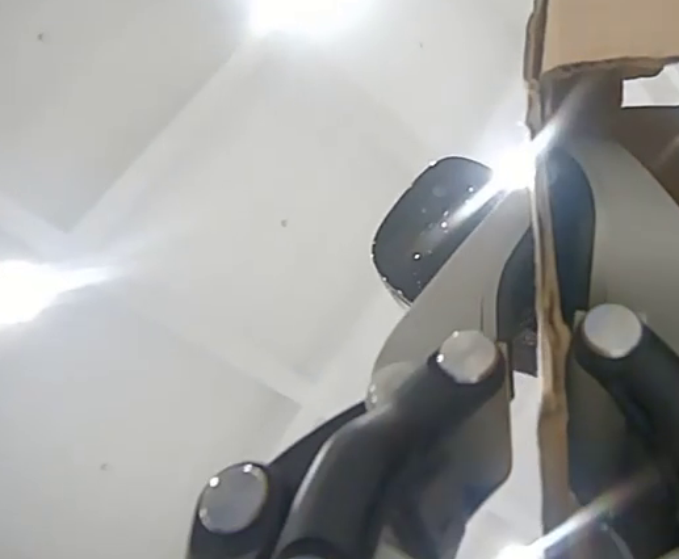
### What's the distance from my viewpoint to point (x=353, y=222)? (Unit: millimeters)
4080 mm

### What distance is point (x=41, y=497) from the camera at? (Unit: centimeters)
452.6 cm

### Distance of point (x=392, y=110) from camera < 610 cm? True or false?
true

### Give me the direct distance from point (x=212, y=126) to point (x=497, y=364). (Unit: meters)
4.041 m

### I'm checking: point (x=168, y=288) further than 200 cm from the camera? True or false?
true

